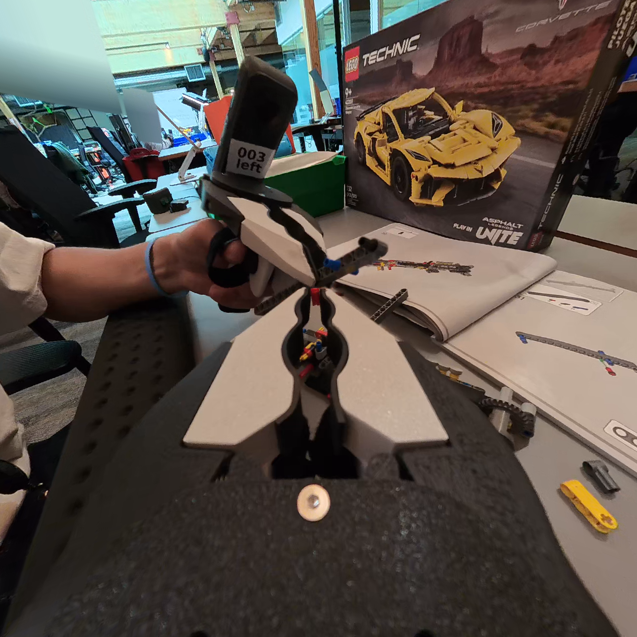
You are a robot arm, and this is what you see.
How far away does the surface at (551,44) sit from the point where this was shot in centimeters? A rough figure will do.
About 25 cm
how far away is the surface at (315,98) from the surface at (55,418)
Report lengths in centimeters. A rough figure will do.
About 539 cm
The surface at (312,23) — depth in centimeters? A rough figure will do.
About 399 cm
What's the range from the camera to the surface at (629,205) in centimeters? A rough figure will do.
About 42 cm
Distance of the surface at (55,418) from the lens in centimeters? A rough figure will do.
About 116 cm
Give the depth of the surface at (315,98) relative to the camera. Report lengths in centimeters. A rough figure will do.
About 447 cm
